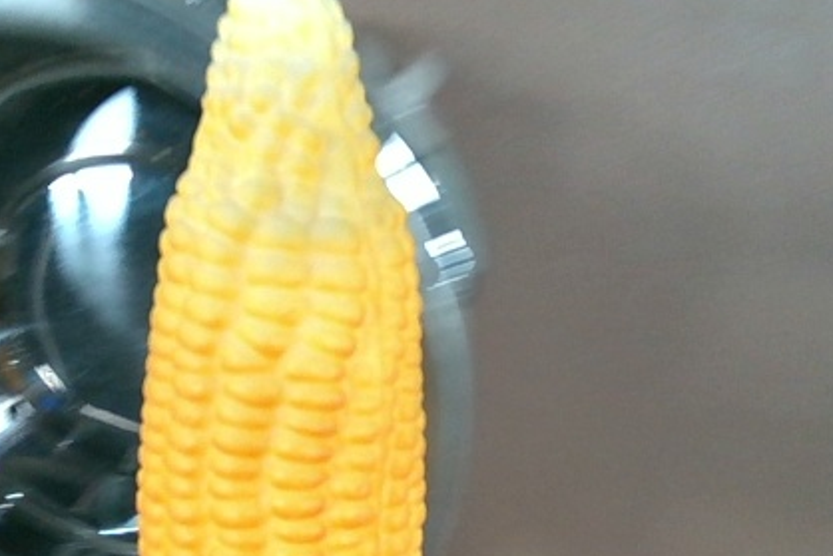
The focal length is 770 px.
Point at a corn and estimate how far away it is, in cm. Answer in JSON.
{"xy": [283, 381], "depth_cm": 10.5}
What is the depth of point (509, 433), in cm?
32.7
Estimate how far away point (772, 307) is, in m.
0.297
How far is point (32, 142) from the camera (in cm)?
26.6
